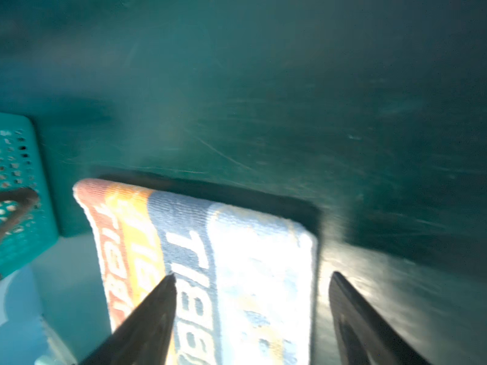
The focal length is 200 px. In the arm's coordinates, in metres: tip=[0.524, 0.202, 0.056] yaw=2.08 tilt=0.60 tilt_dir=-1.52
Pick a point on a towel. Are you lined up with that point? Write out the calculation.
Towel: pixel (239, 255)
Spot straight below the gripper: (267, 258)
Error right in the image: about -0.019 m
Error up in the image: about -0.005 m
Image right, in the arm's axes = (cos(yaw), sin(yaw)) = (cos(2.08), sin(2.08)) = (-0.487, 0.873)
Image up, in the arm's axes = (-sin(yaw), cos(yaw)) = (-0.873, -0.487)
Move = error right * image right + error up * image up = -0.019 * (-0.487, 0.873) + (-0.005) * (-0.873, -0.487) = (0.014, -0.014) m
New position = tip + move = (0.524, 0.202) + (0.014, -0.014) = (0.538, 0.188) m
Distance to move = sqrt(0.014^2 + (-0.014)^2) = 0.01980 m
Lined up (within 0.02 m)? 0.01980 < 0.02, so yes
